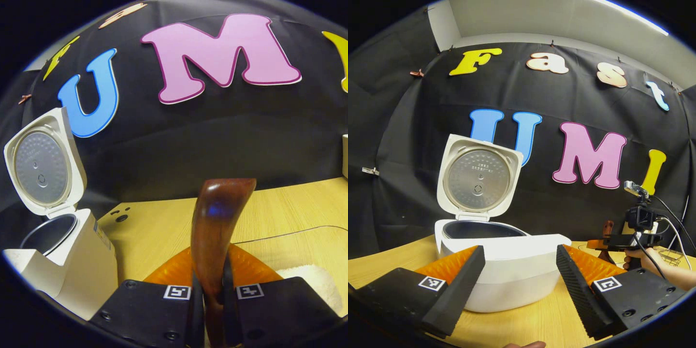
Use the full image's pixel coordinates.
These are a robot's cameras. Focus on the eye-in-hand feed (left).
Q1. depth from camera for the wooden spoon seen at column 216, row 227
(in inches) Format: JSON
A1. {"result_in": 2.6}

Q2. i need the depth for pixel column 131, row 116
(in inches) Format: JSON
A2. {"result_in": 15.8}

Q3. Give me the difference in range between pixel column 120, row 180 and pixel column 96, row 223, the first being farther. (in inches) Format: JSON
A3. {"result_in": 12.2}

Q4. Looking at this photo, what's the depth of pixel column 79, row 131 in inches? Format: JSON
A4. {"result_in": 17.7}

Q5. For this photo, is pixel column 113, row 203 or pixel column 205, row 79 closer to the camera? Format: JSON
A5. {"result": "pixel column 205, row 79"}

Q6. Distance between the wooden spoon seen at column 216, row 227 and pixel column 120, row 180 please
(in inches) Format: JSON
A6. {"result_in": 22.2}

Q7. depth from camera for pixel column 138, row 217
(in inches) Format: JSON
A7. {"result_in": 21.7}

